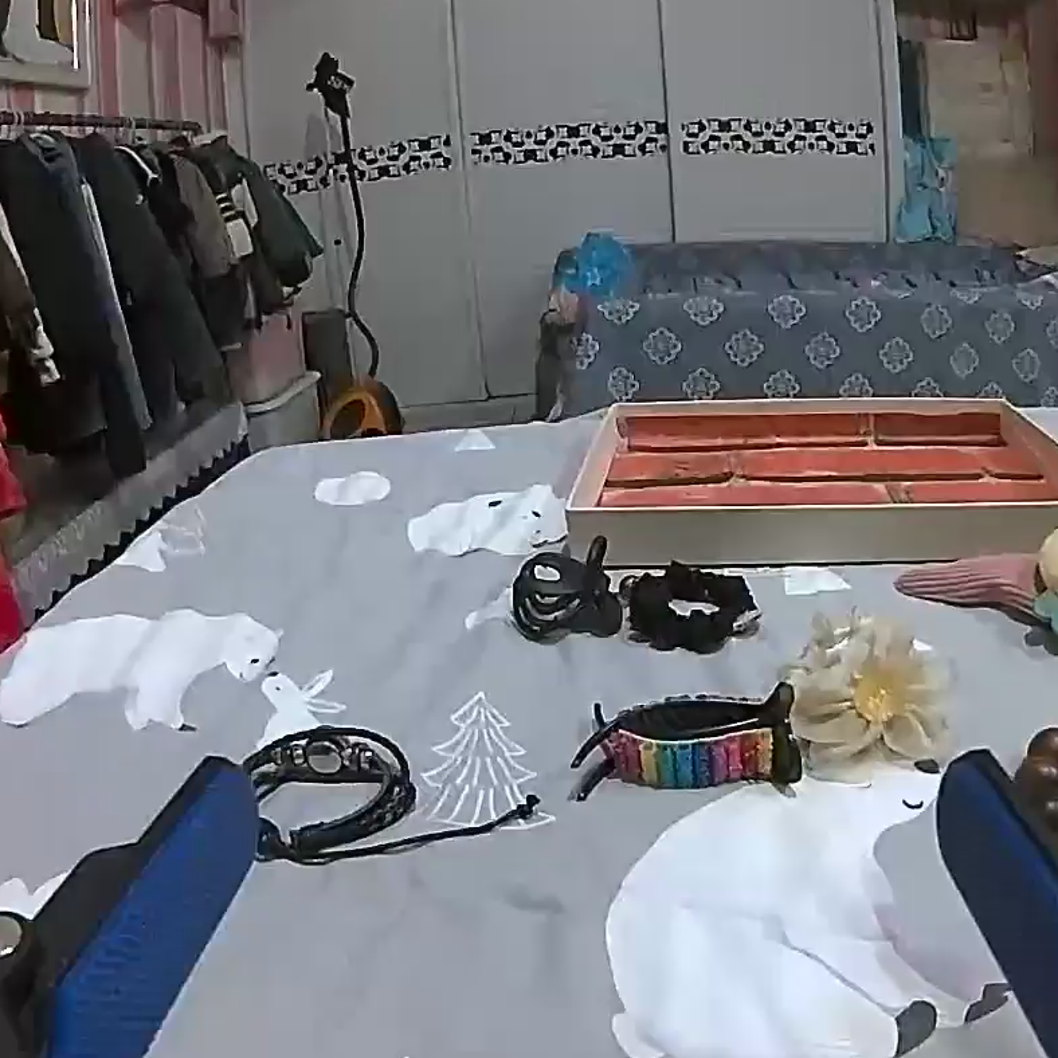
> To put the cream fabric flower at (869, 692) on the opposite side of the black scrunchie in the camera's view, should it be moved left or right?
left
> Suppose a bug flipped the camera feed horizontally. Would the black scrunchie then show up to the left or right of the cream fabric flower at (869, 692)?
right
> Measuring x from the photo's centre, increasing to the right, is the tray at (842, 524)'s horizontal error negative or positive?
positive
